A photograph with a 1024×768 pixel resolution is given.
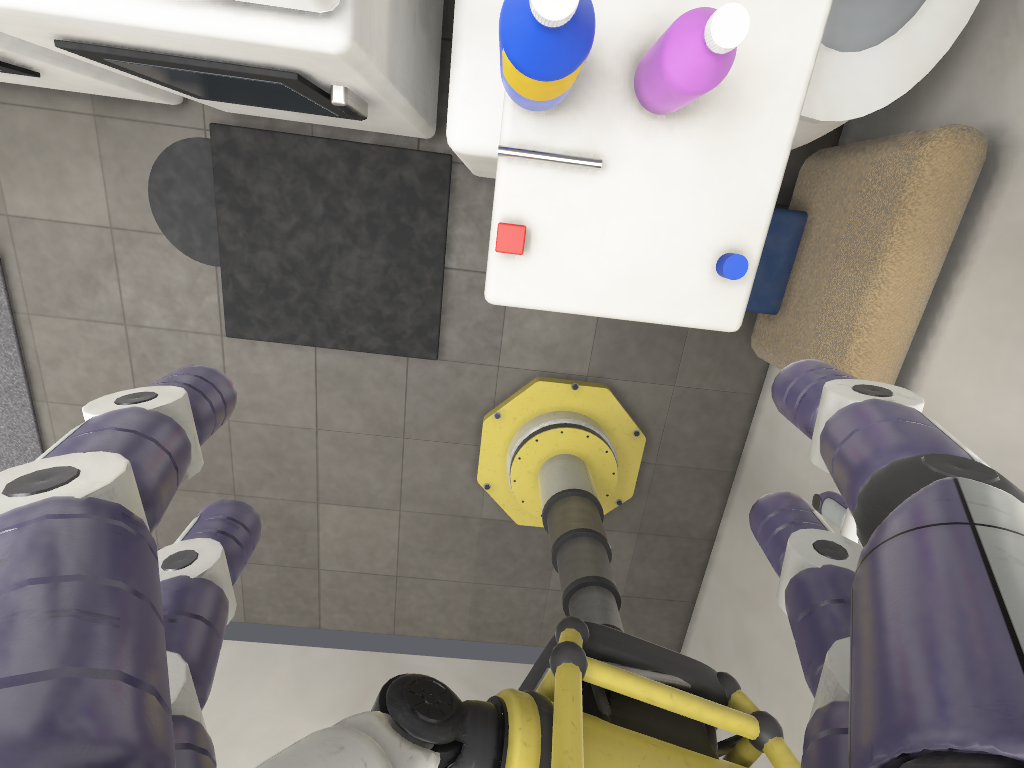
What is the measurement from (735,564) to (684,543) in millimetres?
204

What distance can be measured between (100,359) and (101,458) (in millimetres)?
1949

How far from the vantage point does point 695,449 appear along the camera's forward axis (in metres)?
1.728

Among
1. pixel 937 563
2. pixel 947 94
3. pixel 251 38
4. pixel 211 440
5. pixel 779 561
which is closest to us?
pixel 937 563

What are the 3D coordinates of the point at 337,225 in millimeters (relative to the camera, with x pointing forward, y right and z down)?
(1445, -519, -471)

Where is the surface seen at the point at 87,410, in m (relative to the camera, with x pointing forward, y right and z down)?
(0.138, -0.121, 0.008)

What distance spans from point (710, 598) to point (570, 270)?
1644mm

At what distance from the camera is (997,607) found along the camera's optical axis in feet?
0.209

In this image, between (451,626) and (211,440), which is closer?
(211,440)

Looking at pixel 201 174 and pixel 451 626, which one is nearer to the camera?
pixel 201 174

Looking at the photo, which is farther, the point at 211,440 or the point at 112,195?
the point at 211,440

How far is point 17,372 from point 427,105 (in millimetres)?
1602

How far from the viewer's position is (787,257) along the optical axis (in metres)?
1.313

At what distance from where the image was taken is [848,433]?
5.25 inches

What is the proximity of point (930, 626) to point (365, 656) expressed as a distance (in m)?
2.319

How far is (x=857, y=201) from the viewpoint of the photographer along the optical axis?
110.5 centimetres

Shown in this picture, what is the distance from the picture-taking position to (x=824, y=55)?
894 millimetres

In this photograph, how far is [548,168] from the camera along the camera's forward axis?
0.664 meters

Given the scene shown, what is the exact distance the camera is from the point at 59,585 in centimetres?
7.0

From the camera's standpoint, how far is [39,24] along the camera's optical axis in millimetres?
670

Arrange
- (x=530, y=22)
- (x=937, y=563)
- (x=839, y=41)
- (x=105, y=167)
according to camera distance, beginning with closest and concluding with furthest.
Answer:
(x=937, y=563) → (x=530, y=22) → (x=839, y=41) → (x=105, y=167)

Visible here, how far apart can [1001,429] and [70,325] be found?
2409 mm

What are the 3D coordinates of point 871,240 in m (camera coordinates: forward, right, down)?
(1.050, 0.777, -0.310)
